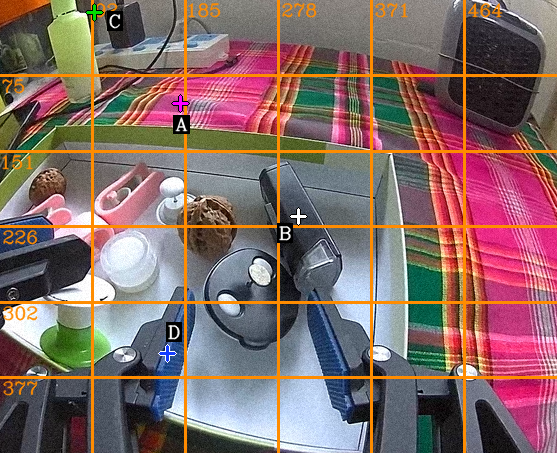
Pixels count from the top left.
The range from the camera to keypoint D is 79 millimeters.
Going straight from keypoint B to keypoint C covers 662 millimeters.
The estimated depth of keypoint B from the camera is 138 millimeters.
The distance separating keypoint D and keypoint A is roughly 238 millimeters.
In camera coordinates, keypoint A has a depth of 256 millimeters.
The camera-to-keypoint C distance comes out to 439 millimeters.
